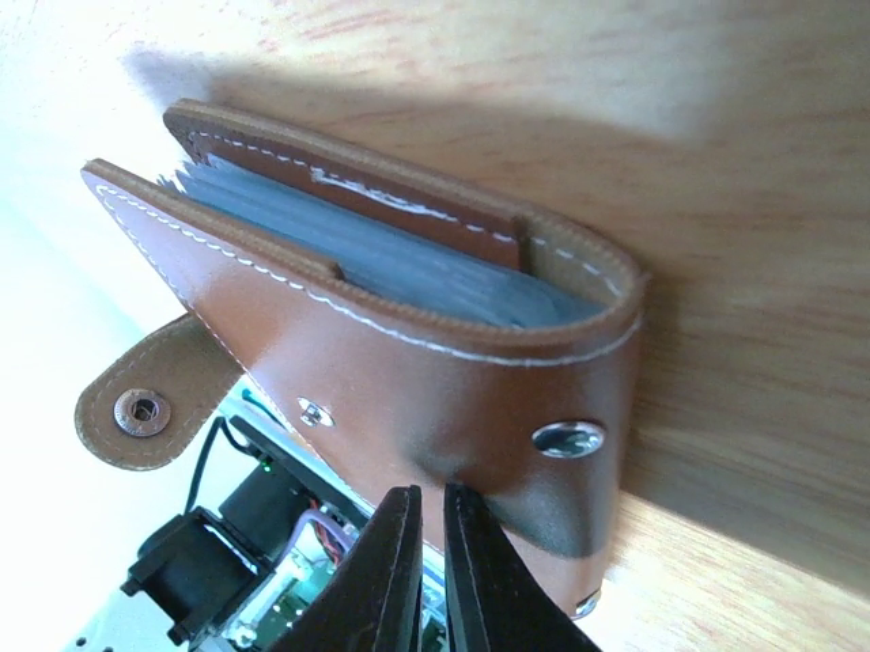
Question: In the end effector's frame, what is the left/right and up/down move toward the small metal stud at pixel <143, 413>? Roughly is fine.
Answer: To aim the arm at the small metal stud at pixel <143, 413>, jog it 6 cm left and 1 cm up.

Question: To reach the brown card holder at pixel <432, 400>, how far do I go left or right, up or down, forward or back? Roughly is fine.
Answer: To bring the fingertips to the brown card holder at pixel <432, 400>, the gripper must move 0 cm left, 4 cm up and 2 cm back.

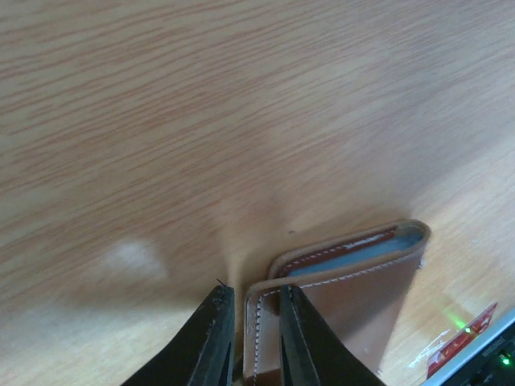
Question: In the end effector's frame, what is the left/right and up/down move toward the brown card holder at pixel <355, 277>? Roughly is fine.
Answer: To aim the arm at the brown card holder at pixel <355, 277>, jog it 3 cm right and 0 cm up.

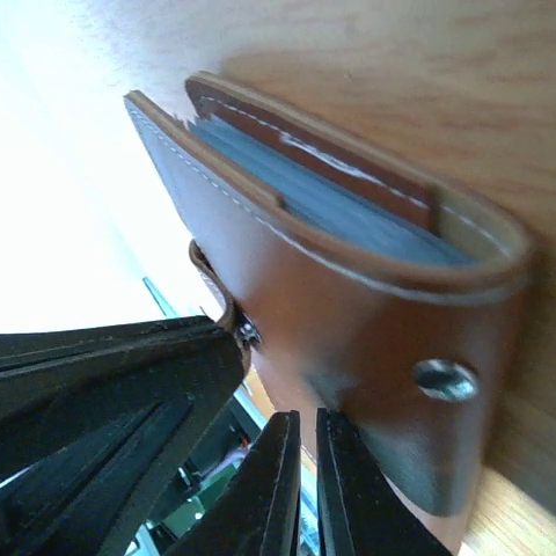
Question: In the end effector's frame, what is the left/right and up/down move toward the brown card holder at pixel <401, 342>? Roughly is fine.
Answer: To aim the arm at the brown card holder at pixel <401, 342>, jog it 1 cm right and 4 cm up.

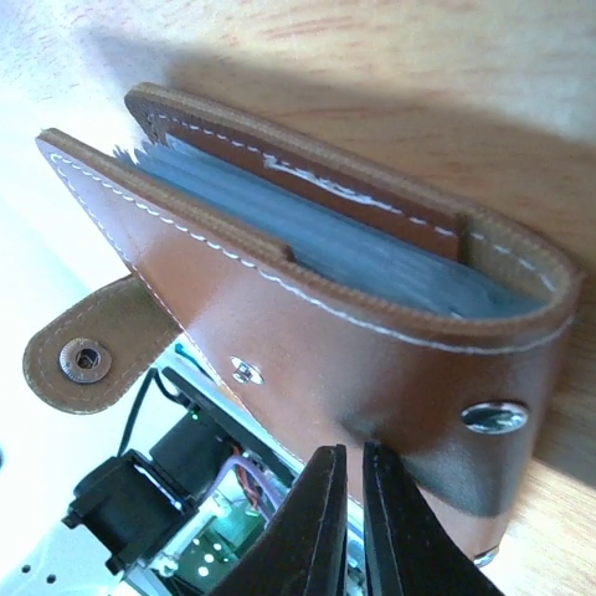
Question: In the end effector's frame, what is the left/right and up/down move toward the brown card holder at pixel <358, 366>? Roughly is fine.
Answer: To aim the arm at the brown card holder at pixel <358, 366>, jog it 0 cm right and 4 cm up.

